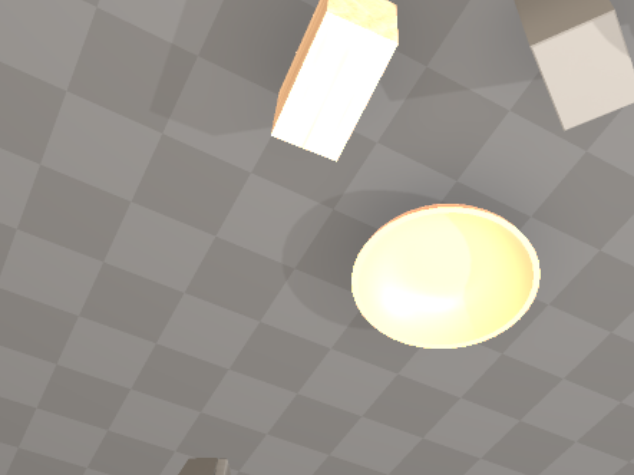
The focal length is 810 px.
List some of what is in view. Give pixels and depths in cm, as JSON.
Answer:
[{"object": "block", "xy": [578, 48], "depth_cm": 27.4}, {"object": "bowl", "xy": [445, 276], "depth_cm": 39.4}]

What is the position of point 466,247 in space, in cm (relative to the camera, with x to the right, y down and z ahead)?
(7.2, 0.5, 38.2)

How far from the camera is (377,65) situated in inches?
11.52

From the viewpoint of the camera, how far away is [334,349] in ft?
1.428

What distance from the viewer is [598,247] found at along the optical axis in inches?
15.05

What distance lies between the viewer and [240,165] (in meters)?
0.365

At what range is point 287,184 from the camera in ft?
1.214

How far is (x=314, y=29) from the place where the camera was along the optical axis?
0.974 ft

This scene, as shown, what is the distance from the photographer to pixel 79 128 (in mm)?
358

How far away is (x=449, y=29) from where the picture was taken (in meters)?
0.319

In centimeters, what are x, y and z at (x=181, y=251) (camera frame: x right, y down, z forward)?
(-6.5, 0.7, 39.9)

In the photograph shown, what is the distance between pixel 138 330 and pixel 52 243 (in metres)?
0.066
